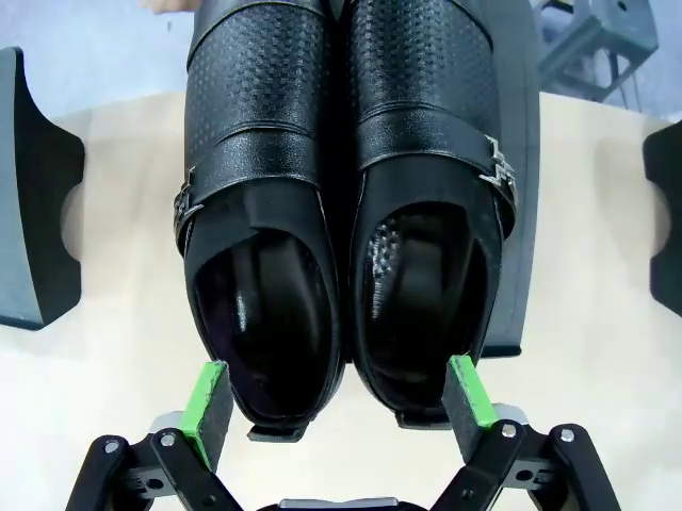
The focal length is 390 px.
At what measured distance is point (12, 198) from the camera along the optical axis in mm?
233

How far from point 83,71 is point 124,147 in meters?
1.292

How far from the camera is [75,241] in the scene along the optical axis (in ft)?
1.056

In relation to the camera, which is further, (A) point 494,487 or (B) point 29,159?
(B) point 29,159

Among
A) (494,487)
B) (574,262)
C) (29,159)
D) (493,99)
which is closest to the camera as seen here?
(494,487)

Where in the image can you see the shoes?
(341, 213)

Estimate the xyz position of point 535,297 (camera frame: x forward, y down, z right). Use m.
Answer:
(0.311, 0.032, 0.172)

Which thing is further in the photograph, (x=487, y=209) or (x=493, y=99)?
(x=493, y=99)

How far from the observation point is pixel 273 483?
0.324 metres

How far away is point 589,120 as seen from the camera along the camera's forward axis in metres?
0.305

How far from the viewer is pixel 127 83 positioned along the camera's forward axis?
112.9 centimetres

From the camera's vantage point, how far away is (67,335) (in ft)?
1.070

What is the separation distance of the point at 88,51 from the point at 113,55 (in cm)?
14.7

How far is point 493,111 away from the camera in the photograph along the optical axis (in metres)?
0.166

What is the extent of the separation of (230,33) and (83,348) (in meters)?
0.335

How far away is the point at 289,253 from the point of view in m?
0.146

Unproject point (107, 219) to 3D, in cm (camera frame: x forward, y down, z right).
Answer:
(32.0, -4.0, -22.2)

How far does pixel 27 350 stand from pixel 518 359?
51.8 centimetres
